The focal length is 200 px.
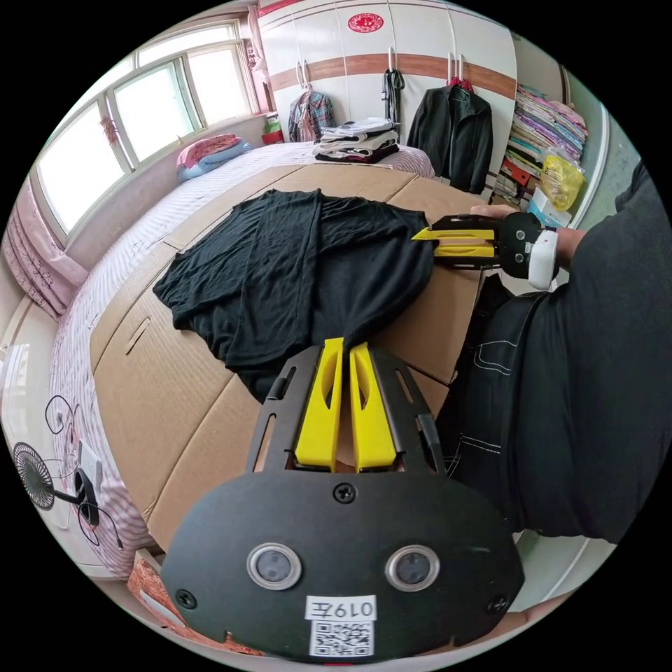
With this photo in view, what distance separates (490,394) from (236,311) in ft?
1.42

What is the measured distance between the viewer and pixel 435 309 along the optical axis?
12.11 inches

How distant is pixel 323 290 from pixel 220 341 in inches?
7.66

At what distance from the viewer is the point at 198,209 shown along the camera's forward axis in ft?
2.21

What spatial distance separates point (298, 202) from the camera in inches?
19.19

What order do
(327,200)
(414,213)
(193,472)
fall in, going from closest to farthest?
1. (193,472)
2. (414,213)
3. (327,200)

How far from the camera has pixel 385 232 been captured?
1.237 feet

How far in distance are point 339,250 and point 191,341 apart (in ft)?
1.13

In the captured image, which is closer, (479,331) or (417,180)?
(479,331)

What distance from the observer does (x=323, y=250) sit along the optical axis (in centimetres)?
36.4

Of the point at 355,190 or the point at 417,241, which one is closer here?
the point at 417,241

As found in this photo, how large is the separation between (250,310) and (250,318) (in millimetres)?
18

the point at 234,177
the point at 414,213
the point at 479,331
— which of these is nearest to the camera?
the point at 479,331

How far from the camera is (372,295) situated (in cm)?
31.0

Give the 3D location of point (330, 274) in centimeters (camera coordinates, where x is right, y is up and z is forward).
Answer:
(-1.5, 11.8, 34.5)

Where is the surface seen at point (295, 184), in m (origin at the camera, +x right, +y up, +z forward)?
(-0.167, 0.598, 0.612)

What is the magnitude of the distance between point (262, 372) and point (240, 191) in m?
0.90

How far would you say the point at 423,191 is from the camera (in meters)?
0.50

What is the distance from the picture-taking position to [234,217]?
0.53 metres

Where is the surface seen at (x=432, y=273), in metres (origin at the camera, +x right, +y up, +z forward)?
(0.176, 0.126, 0.338)

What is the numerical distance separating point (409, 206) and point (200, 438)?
696 mm

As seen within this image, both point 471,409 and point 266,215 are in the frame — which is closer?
point 471,409

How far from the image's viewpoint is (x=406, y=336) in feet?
0.96
